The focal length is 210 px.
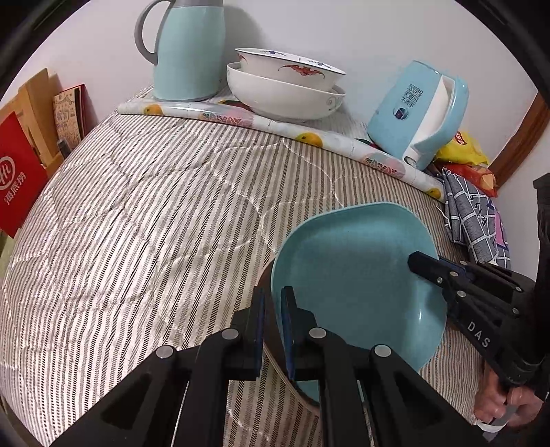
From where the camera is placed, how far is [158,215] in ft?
0.60

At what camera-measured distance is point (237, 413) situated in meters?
0.12

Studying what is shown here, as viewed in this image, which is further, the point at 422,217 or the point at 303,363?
the point at 422,217

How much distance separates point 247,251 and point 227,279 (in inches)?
1.22

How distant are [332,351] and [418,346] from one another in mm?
119

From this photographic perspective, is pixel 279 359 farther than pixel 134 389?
Yes

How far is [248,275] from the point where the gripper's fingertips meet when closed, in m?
0.05

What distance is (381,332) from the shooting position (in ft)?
0.44

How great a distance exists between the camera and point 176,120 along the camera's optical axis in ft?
0.85

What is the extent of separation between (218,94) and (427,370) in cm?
52.7

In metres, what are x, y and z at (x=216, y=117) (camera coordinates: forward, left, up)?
(0.256, 0.078, 0.172)

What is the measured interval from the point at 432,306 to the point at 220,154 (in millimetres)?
271

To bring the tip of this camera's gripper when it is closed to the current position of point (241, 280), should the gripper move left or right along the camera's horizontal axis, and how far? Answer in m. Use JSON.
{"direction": "left", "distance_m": 0.024}

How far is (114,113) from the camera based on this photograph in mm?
252

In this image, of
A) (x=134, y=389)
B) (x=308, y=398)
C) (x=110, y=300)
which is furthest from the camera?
(x=110, y=300)

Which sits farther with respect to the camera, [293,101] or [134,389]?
[293,101]

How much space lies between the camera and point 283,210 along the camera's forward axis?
21.4 cm

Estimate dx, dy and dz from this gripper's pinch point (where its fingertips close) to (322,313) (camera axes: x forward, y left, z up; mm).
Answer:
(2, -34, -15)

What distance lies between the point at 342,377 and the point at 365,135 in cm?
42.3

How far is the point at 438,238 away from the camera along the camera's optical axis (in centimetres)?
25.7

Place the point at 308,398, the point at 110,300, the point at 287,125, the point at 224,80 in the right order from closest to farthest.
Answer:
the point at 308,398, the point at 110,300, the point at 287,125, the point at 224,80

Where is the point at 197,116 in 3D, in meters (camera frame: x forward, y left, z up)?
(0.257, 0.108, 0.178)

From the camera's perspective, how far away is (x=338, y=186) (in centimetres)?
25.1

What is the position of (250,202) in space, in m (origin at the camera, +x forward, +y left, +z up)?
(0.212, 0.022, 0.037)

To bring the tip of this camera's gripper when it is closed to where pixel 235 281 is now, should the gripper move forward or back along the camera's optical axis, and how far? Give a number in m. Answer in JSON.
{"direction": "forward", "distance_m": 0.039}

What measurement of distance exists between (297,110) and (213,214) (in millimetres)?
180

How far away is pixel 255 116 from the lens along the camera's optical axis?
0.26m
